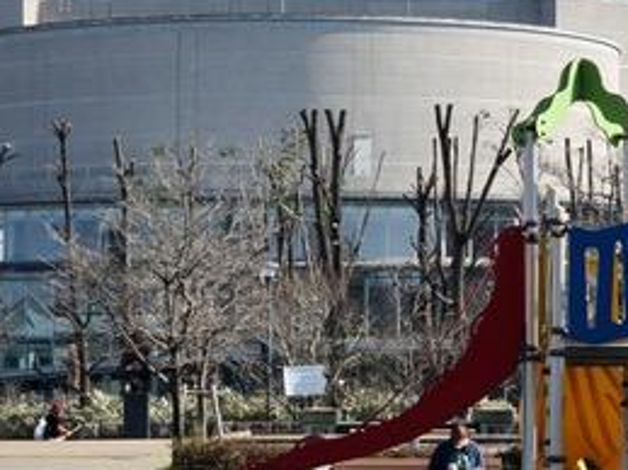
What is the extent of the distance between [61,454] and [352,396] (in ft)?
38.0

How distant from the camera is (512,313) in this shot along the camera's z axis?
23217 millimetres

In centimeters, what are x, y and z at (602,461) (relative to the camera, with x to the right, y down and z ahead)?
(326, 257, 2564)

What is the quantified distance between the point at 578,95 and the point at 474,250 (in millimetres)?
47998

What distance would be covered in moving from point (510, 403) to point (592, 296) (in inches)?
1247

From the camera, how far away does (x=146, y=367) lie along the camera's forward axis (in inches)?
1842

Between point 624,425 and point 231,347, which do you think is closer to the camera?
point 624,425

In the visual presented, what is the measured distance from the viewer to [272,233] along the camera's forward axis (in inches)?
2660

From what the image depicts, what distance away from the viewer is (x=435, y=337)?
50608 millimetres

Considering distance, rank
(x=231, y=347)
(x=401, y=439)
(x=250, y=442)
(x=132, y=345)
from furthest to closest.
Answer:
(x=231, y=347), (x=132, y=345), (x=250, y=442), (x=401, y=439)

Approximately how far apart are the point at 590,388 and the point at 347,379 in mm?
34601

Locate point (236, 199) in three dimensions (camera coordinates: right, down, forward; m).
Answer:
(-2.29, -1.04, 67.78)

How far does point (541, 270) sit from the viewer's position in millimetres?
22759

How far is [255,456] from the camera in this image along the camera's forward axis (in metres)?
29.6

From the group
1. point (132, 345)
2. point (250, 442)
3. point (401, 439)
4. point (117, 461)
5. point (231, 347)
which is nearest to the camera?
point (401, 439)

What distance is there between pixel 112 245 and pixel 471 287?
10.0m

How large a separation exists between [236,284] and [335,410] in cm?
906

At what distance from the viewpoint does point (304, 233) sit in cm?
7332

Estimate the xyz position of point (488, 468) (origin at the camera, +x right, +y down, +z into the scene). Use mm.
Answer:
(2285, 3068, 29781)

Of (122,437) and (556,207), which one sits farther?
(122,437)

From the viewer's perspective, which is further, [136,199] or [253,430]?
[136,199]

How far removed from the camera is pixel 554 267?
21.9 metres

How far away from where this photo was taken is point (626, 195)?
23858 millimetres
